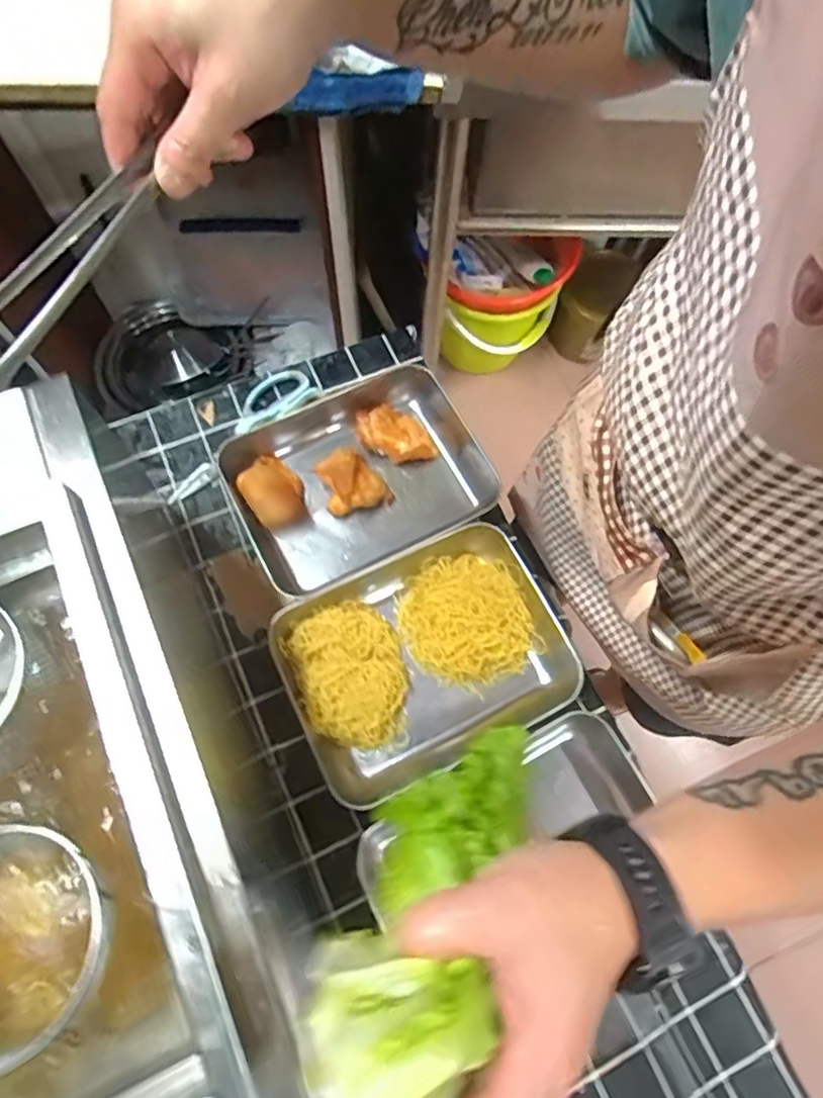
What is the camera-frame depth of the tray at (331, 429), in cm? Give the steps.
Opposite edges: (247, 530), (470, 431)
Real size across the line of sight ≈ 26.1 cm
Size in the image = sqrt((470 - 247)^2 + (530 - 431)^2) = 244 px
Focal length ≈ 630 px
Distance = focal length * real size / size in the image = 630 * 26.1 / 244 = 67.4 cm
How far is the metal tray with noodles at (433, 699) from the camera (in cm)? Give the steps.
Opposite edges: (299, 721), (547, 599)
Real size across the line of sight ≈ 26.6 cm
Size in the image = sqrt((547 - 299)^2 + (721 - 599)^2) = 276 px
Distance = focal length * real size / size in the image = 630 * 26.6 / 276 = 60.7 cm
